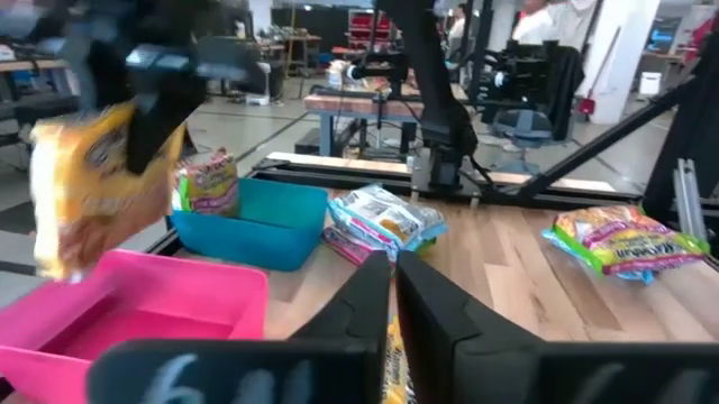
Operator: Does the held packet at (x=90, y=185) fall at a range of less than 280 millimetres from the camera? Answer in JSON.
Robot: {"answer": true}
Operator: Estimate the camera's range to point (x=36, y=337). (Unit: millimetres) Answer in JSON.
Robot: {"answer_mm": 304}
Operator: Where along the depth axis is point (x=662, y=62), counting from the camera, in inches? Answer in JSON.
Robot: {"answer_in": 181.0}
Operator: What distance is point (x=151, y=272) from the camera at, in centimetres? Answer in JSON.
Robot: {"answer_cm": 36.2}
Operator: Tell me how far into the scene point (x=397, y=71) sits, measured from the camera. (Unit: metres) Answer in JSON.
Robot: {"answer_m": 1.696}
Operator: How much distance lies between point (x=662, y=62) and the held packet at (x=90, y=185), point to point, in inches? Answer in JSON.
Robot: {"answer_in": 244.1}
